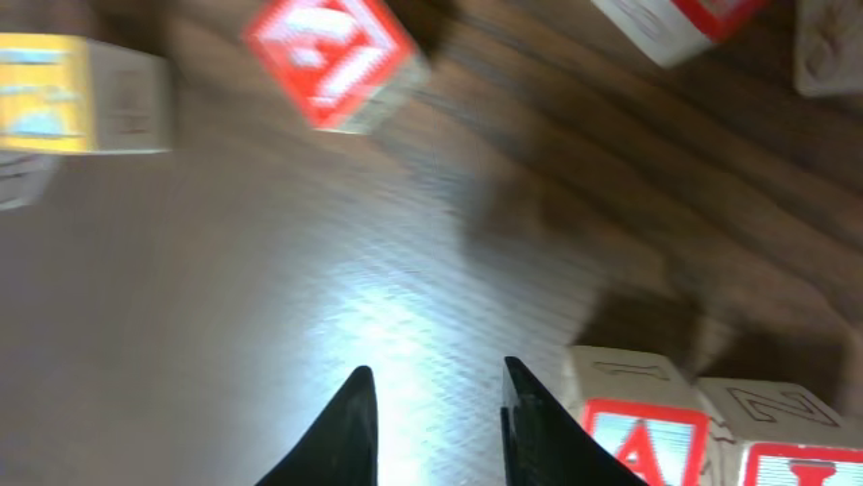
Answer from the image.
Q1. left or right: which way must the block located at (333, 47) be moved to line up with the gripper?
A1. right

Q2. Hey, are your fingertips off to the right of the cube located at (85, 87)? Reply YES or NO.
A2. YES

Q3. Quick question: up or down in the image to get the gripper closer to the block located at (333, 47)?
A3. up

